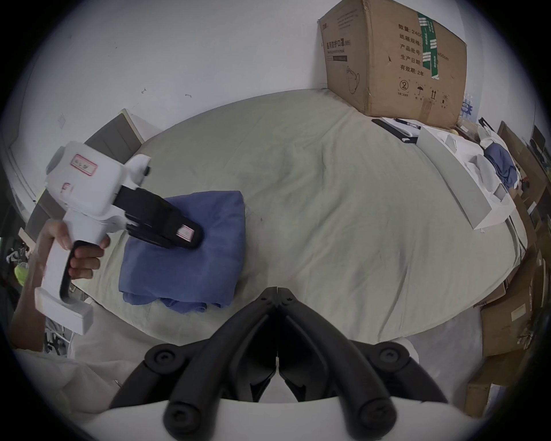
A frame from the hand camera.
Between point (342, 136) and point (314, 276), the object deeper in the scene is point (342, 136).
Between point (329, 149) and point (208, 319), the object deeper in the scene is point (329, 149).
Between point (178, 105) and point (394, 167), the object deeper in the scene is point (178, 105).
The z-distance from the camera to point (373, 342) is 12.6 cm.
The distance from point (373, 342) to point (329, 149) is 35.3 cm.
The segment joining point (394, 167) and point (178, 105) has a length of 132.5 cm.
